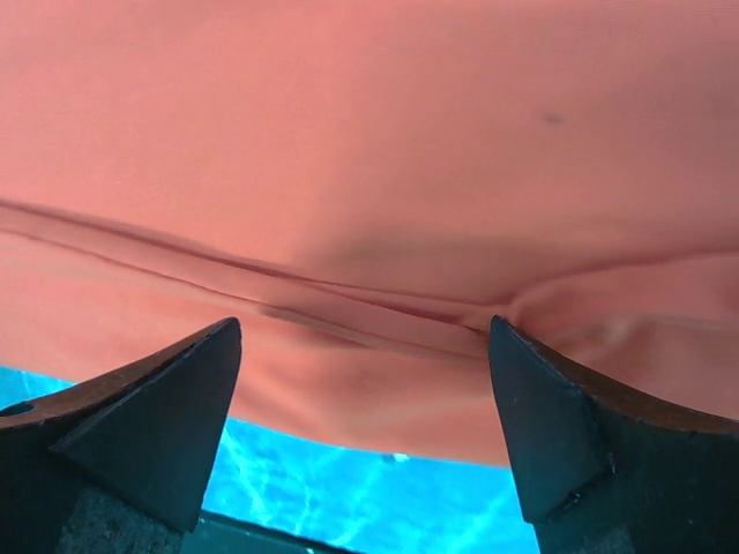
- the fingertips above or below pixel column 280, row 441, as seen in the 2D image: above
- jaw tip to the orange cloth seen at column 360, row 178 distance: 5 cm
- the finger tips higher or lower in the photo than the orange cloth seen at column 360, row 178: lower
